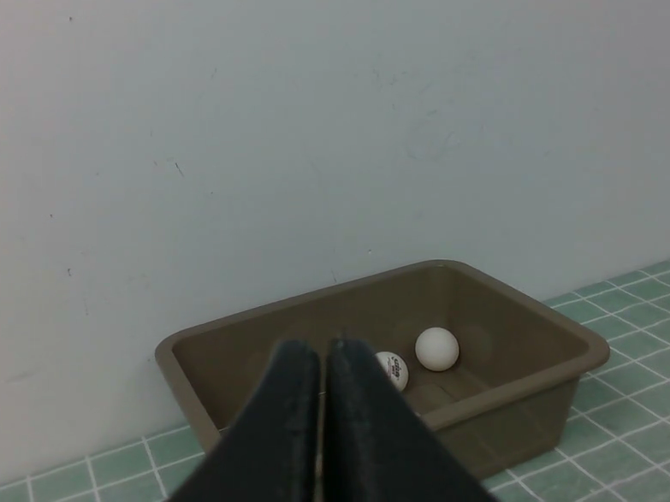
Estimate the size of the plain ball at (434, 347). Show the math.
Physical size ≈ 4.0 cm
Edge pixels: (418, 336), (455, 361)
Size in the image = √((455 − 418)² + (361 − 336)²) = 45 px
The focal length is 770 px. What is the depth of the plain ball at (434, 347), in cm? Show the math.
Depth = focal length × physical size / size in the image = 770 × 4.0 / 45 = 68.4 cm
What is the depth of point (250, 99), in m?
0.652
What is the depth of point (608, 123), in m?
0.827
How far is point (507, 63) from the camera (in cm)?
75.2
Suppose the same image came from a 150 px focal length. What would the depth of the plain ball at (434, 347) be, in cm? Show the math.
Depth = focal length × physical size / size in the image = 150 × 4.0 / 45 = 13.3 cm
